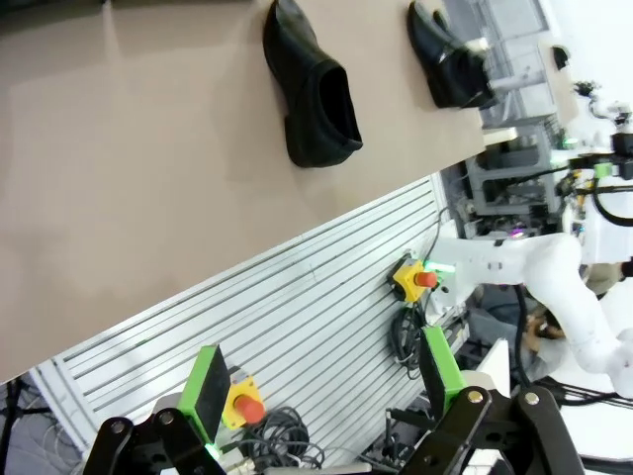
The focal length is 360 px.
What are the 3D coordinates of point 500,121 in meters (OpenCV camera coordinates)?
(1.841, -1.226, 3.177)

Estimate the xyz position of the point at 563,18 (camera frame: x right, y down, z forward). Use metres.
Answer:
(2.406, -2.205, 2.435)

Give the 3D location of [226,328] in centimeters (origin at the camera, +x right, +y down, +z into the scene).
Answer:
(-15.7, 14.5, 58.7)

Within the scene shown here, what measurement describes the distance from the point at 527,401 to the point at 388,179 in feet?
1.866

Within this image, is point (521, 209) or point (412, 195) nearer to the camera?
point (412, 195)

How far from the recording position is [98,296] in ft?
1.091

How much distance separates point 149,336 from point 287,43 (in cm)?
47.4

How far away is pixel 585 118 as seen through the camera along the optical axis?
2641mm

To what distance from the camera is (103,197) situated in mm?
336

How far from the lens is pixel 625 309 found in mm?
2291

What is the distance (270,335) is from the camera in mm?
643

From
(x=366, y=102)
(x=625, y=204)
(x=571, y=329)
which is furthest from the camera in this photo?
(x=625, y=204)

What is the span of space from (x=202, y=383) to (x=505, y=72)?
14.206 feet

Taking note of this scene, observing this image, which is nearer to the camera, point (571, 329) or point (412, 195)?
point (571, 329)

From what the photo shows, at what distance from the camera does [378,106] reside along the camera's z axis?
2.039 ft

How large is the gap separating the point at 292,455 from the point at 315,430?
9.1 cm

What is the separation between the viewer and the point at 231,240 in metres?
0.440

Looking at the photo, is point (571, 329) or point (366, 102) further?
point (571, 329)

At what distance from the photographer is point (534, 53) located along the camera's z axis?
9.595ft

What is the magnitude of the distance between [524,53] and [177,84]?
4.013 m

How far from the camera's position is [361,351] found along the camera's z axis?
0.800 m

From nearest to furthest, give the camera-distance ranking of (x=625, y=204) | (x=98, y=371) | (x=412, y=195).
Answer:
1. (x=98, y=371)
2. (x=412, y=195)
3. (x=625, y=204)

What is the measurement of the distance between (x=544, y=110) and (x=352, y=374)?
3.960 meters
